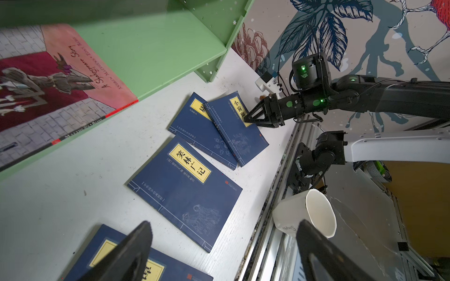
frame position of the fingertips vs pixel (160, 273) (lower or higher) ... higher
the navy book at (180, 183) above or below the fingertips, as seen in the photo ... above
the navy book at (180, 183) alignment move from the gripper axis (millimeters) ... left: 83 and down: 129
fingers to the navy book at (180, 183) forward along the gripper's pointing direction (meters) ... 0.18
